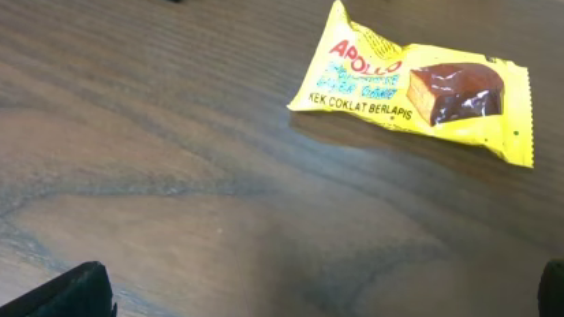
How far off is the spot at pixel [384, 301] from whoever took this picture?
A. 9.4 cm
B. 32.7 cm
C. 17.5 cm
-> C. 17.5 cm
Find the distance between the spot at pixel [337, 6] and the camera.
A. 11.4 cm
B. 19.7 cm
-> B. 19.7 cm
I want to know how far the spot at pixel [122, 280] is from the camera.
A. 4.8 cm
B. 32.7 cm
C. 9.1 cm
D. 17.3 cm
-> D. 17.3 cm
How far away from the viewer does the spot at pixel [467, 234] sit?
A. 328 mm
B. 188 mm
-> B. 188 mm
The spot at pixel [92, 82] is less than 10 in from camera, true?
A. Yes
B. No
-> A. Yes
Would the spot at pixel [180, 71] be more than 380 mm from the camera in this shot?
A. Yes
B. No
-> B. No
